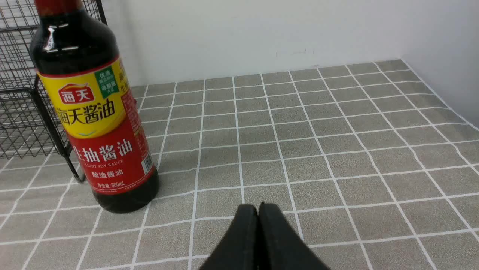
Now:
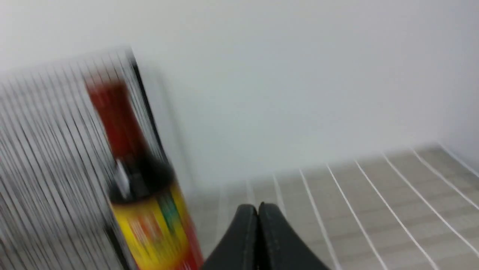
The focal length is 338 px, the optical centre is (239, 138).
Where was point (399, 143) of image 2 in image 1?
[363, 56]
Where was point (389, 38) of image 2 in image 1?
out of view
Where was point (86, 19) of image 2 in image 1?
out of view
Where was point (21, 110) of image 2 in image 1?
out of view
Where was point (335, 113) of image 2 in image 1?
[305, 16]
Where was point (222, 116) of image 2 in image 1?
[181, 7]
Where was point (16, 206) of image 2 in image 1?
out of view
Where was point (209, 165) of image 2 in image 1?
[164, 63]
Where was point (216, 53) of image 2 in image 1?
out of view
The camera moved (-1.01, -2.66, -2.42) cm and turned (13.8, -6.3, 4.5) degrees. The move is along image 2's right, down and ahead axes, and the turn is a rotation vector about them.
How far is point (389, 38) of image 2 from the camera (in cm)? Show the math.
In image 1: out of view, so can't triangulate
Depth by eye ≈ 53.0 cm
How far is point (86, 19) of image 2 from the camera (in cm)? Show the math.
In image 1: out of view, so can't triangulate
Depth by eye ≈ 51.2 cm
